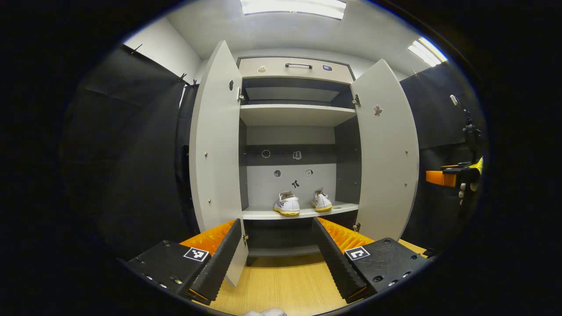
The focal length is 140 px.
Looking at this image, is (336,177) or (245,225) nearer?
(245,225)

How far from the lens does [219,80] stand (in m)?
0.252

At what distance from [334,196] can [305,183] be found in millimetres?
203

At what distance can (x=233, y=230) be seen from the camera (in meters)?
0.122

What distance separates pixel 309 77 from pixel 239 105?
0.306 meters

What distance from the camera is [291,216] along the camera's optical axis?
0.464 m

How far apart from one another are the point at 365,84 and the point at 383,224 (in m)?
0.558

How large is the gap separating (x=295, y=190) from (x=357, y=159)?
14.80 inches

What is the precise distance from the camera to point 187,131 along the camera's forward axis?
82.1cm

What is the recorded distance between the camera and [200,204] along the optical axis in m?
0.195

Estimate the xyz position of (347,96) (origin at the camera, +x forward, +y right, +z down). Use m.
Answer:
(0.519, 0.304, -0.325)

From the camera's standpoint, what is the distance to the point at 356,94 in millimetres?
450

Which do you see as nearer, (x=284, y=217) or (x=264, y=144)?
(x=284, y=217)

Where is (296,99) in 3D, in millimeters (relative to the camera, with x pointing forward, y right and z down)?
(705, 89, -376)

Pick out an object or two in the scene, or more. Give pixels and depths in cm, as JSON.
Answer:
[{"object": "handle", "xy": [298, 66], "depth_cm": 45.2}]

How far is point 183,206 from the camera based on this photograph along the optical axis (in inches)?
30.57

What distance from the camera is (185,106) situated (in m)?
0.816

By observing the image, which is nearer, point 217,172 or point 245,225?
point 217,172
